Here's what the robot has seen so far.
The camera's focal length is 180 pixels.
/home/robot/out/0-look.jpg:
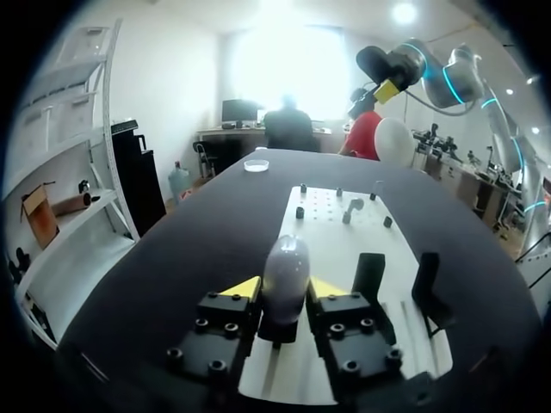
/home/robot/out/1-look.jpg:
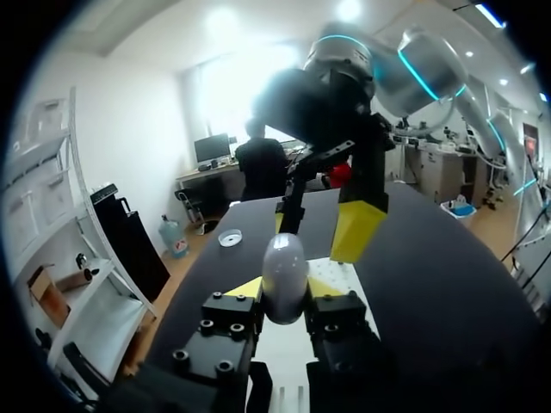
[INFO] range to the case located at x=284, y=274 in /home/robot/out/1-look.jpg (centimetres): 8
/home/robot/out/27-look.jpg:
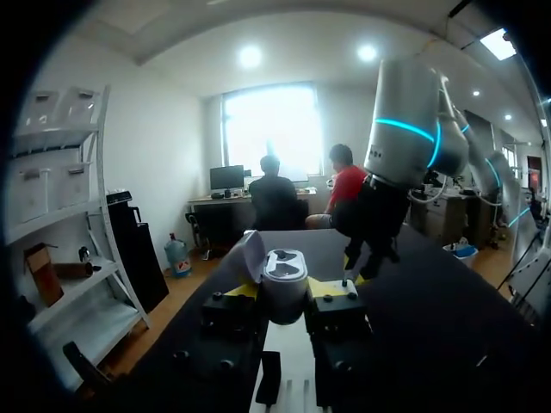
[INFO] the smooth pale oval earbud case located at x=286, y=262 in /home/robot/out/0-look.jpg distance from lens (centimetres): 8
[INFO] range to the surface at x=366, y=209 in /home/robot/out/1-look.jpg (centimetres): 10
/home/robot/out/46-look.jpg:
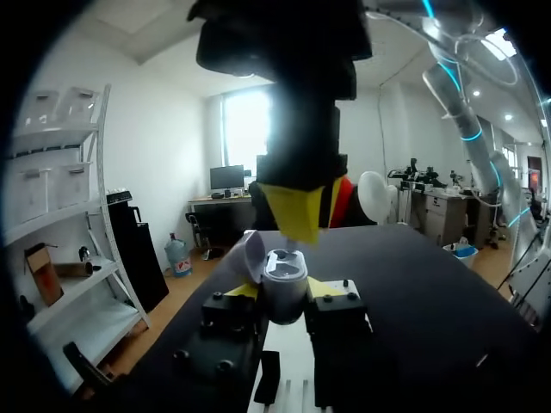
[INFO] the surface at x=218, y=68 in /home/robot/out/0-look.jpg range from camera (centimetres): 207
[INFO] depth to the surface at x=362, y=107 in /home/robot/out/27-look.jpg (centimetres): 239
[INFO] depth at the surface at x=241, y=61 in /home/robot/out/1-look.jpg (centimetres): 202
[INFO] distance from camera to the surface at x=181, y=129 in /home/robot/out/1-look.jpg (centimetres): 226
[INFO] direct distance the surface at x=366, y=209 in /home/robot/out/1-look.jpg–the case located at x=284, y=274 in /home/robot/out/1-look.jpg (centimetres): 6
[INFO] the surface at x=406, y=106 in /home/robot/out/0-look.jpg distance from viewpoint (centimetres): 200
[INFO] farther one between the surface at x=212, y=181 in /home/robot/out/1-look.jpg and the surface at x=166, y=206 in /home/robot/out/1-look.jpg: surface at x=212, y=181 in /home/robot/out/1-look.jpg
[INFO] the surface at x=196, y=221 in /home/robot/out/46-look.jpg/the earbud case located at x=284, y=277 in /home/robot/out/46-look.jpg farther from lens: surface at x=196, y=221 in /home/robot/out/46-look.jpg
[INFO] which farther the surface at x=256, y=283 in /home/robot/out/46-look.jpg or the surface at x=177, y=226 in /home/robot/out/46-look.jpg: surface at x=177, y=226 in /home/robot/out/46-look.jpg
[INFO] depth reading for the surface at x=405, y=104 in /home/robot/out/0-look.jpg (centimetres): 200
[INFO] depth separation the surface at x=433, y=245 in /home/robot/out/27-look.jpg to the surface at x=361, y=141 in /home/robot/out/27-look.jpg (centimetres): 212
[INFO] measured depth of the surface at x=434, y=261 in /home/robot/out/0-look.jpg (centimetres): 11
